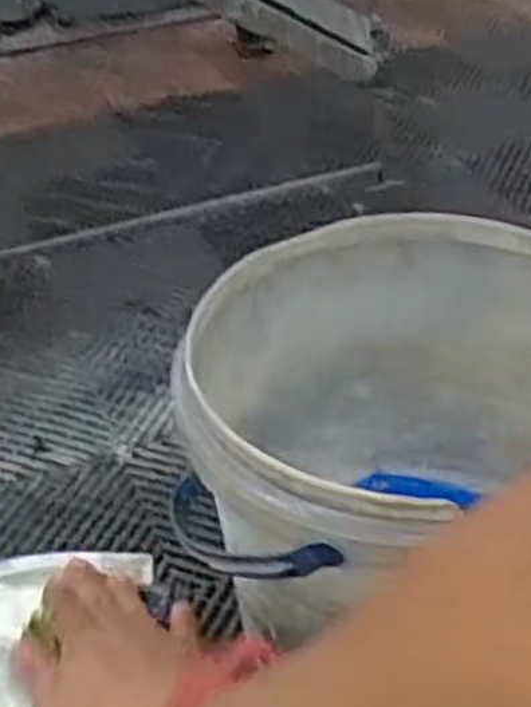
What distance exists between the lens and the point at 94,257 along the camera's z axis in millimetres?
1263

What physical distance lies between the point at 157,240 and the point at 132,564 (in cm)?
71.8

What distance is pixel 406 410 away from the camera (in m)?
0.772

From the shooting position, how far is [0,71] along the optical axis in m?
1.659

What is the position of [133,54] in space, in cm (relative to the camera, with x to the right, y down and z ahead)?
(-21.9, -50.3, 172.1)

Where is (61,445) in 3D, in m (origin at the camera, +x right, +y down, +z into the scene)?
(-0.203, 0.093, 1.003)

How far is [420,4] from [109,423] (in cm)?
119.8

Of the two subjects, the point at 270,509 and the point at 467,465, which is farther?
the point at 467,465

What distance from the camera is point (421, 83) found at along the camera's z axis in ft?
5.124

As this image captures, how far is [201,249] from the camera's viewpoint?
1.300 m

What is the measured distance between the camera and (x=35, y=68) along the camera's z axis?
66.11 inches

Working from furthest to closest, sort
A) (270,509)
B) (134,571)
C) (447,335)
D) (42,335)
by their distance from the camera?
(42,335)
(447,335)
(134,571)
(270,509)

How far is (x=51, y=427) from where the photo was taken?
40.32 inches

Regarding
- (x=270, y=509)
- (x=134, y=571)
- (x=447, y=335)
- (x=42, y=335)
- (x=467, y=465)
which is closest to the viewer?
(x=270, y=509)

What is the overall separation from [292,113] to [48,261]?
493 millimetres

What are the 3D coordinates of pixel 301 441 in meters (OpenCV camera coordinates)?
(0.029, 0.071, 0.786)

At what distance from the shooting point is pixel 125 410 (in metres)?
1.041

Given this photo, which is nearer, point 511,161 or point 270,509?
point 270,509

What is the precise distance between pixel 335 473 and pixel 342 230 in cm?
22.5

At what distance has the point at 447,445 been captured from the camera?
2.606 feet

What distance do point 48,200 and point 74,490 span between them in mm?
536

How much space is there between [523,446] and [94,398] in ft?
1.563

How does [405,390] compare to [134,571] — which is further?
[405,390]
